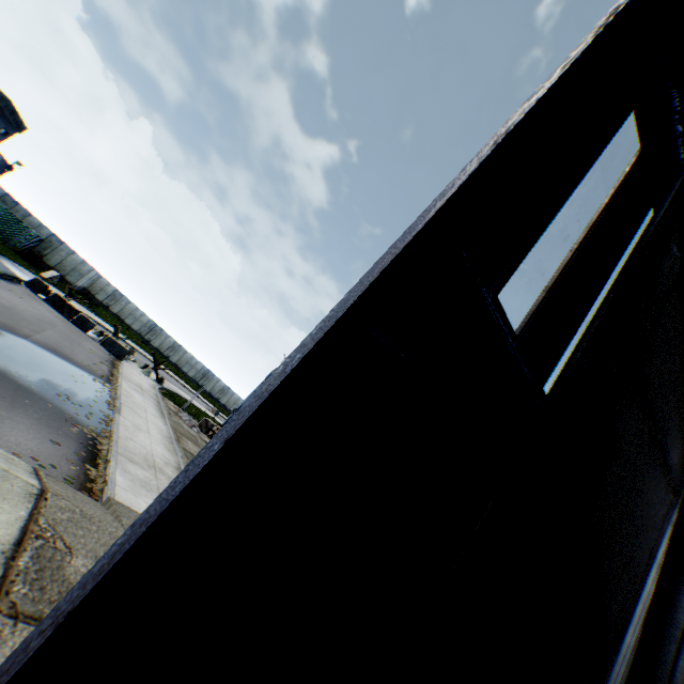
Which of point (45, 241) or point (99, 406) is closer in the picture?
point (99, 406)

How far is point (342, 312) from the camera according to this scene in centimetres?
258

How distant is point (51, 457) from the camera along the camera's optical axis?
287 inches

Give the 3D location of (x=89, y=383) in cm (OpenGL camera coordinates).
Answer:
(-1032, -168, -1396)

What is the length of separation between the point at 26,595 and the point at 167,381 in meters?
32.7

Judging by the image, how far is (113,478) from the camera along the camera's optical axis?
26.6 feet

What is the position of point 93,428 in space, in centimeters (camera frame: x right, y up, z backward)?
(-750, -260, -1032)

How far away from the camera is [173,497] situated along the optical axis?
82.0 inches

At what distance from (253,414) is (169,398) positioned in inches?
1026

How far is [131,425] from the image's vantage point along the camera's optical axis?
12.6 m

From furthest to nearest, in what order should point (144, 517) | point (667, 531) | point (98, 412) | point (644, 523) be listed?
point (98, 412) > point (667, 531) > point (644, 523) > point (144, 517)

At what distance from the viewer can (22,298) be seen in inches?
706

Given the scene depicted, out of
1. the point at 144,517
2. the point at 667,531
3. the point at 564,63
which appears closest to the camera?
the point at 144,517

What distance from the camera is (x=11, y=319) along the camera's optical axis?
13438 mm

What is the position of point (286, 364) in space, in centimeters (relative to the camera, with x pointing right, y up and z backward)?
(-40, -17, -250)

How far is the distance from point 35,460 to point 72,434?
7.73ft

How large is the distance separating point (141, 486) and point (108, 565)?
824 cm

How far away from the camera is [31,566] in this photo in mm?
3713

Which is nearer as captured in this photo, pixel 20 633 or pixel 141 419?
pixel 20 633

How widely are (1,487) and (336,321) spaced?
5092 millimetres

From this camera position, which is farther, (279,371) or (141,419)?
(141,419)

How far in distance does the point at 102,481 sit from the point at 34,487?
3515 mm

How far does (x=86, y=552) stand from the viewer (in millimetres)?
4520
